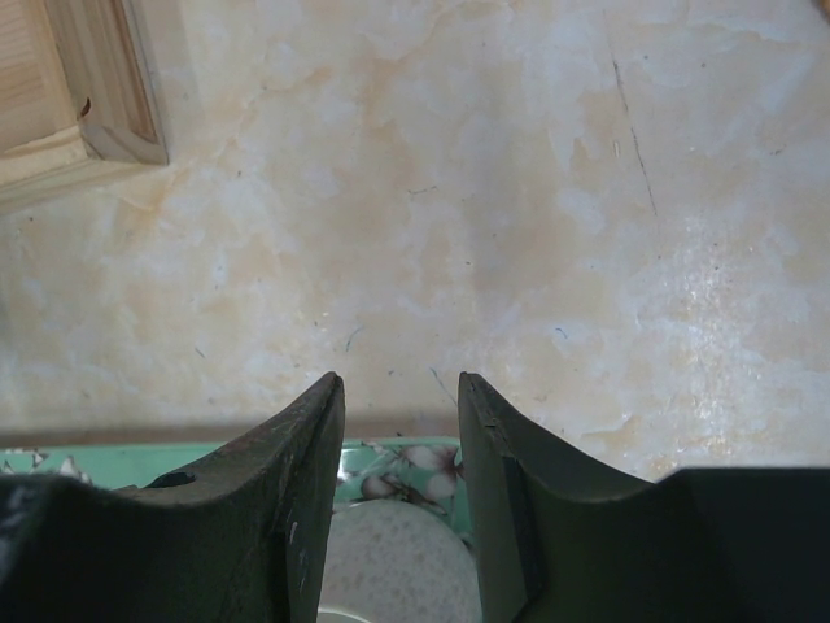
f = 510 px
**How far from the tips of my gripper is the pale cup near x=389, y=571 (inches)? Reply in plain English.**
Distance from the fingertips to the pale cup near x=389, y=571: 4.3 inches.

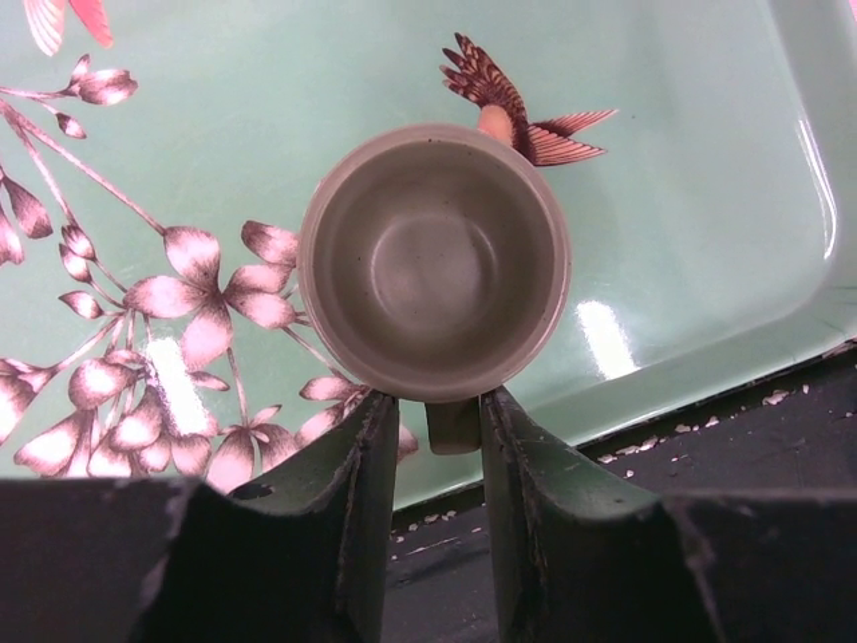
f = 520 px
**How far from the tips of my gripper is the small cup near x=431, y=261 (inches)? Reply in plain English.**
Distance from the fingertips to the small cup near x=431, y=261: 1.4 inches.

